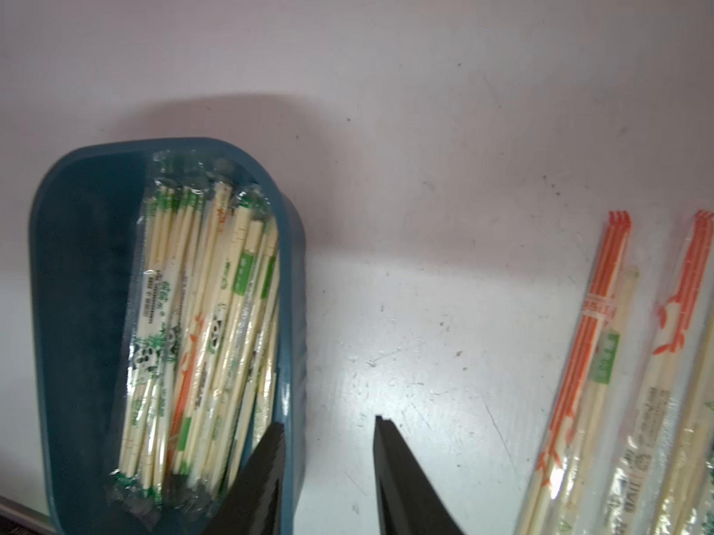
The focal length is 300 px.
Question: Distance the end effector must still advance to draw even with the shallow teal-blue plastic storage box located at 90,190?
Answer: ~12.6 centimetres.

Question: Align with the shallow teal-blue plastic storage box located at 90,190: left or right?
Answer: Left.

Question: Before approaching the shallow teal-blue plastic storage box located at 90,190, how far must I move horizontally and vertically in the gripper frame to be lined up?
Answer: 15.7 centimetres left; 4.4 centimetres up.

